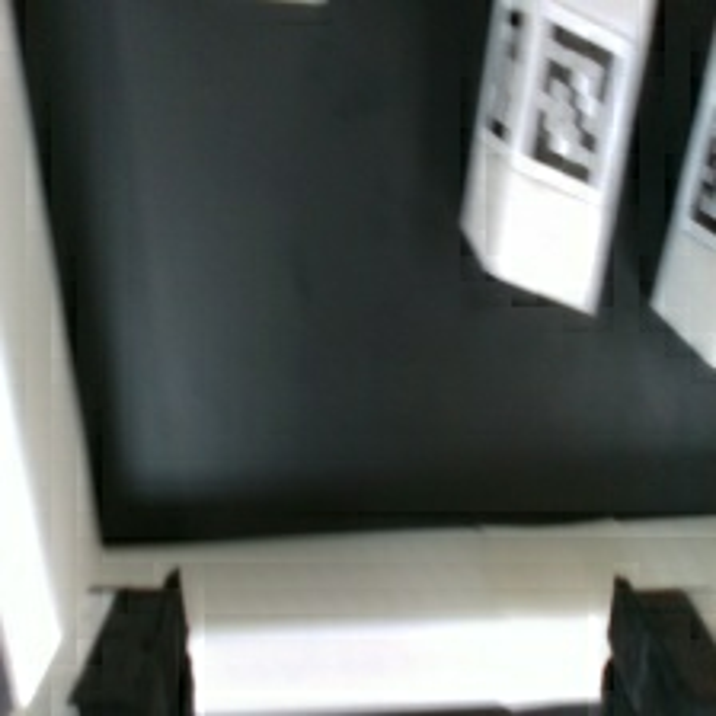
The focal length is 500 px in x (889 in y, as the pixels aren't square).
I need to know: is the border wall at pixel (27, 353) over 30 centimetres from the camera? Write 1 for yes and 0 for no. 0
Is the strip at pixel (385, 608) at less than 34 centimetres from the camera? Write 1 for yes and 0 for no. 1
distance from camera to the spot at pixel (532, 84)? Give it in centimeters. That's 13.6 centimetres.
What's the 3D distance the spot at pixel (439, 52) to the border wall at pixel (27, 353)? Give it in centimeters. 14.9 centimetres or so.
